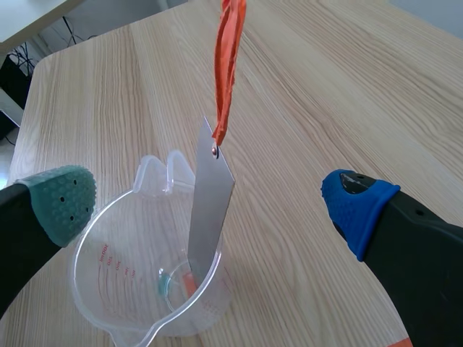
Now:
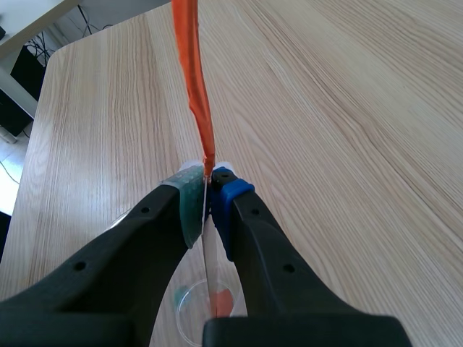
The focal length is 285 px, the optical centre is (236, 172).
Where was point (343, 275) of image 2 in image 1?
[302, 248]
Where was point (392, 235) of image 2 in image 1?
hidden
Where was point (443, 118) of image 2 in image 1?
[389, 117]
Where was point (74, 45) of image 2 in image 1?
[60, 53]
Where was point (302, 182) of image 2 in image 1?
[268, 173]
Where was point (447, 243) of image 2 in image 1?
hidden
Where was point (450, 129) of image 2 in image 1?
[394, 126]
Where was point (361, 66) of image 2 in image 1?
[323, 74]
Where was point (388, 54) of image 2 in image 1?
[347, 63]
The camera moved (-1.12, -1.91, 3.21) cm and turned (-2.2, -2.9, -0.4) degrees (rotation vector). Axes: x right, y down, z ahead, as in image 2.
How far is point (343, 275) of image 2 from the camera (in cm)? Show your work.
In image 1: (302, 248)
Lens distortion: small
Without the rotation = (302, 248) rotated by (2.2, 2.9, 0.4) degrees = (316, 238)
Shift in y = 238 − 275 = -37 px
Pixels from centre = 238 − 172 = 66 px
Depth = (focal length × move down − pixels from centre × move ahead) / shift = (285 × (-1.91) − 66 × 3.21) / (-37) = (-544.35 − 211.86) / (-37) = -756.21 / (-37) = 20.4 cm
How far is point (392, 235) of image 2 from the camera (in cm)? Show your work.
In image 1: hidden, so can't triangulate
Depth by eye ≈ 20.9 cm
